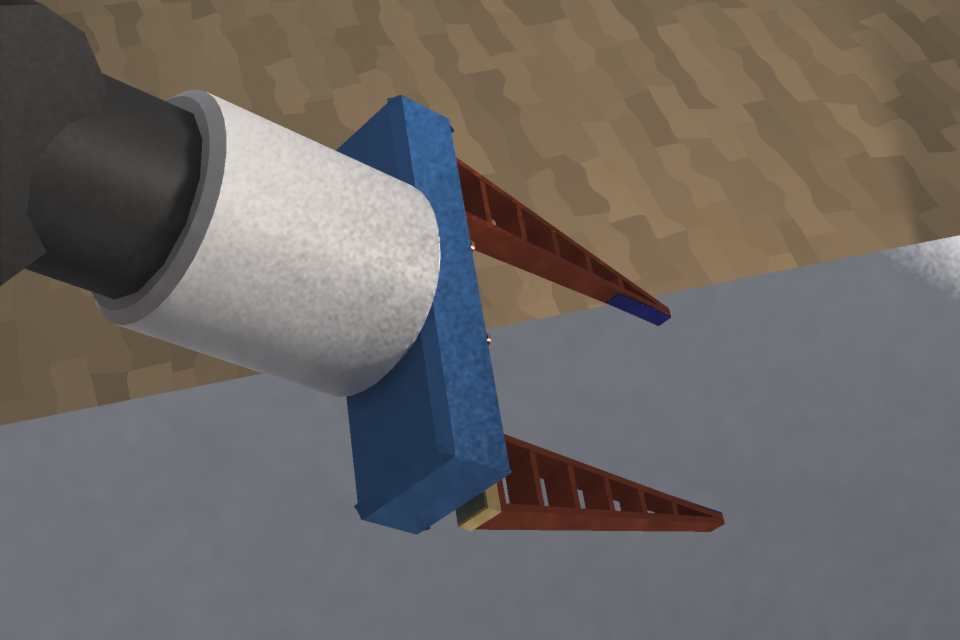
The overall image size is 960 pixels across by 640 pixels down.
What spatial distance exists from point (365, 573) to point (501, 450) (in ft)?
1.369

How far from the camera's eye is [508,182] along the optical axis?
2.441 metres

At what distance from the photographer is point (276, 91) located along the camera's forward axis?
8.595ft

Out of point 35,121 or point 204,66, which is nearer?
point 35,121

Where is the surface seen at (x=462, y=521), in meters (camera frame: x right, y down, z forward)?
(-0.005, 0.056, 0.416)

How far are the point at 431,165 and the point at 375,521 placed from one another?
0.111 metres

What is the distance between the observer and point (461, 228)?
17.58 inches

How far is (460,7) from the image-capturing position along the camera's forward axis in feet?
9.303

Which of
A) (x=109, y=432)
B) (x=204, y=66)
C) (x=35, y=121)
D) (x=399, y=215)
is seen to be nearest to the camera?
(x=35, y=121)

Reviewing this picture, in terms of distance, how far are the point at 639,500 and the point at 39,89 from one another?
0.225 m

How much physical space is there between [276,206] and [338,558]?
46.2 centimetres

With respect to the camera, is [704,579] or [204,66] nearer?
[704,579]

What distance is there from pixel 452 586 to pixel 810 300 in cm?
32.6

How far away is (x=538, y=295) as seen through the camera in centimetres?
224.0

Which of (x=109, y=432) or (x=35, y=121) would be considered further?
(x=109, y=432)

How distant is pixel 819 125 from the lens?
257.5 centimetres

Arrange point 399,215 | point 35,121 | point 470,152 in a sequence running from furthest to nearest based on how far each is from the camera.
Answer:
point 470,152, point 399,215, point 35,121

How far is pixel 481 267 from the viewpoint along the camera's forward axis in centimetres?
228.4

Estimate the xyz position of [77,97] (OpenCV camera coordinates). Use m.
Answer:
(-0.093, -0.051, 0.347)

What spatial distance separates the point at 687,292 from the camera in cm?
97.5

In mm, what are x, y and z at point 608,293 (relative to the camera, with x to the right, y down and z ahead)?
(45, -9, 525)

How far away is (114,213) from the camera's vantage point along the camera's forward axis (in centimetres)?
35.8

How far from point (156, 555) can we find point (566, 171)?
1.726m
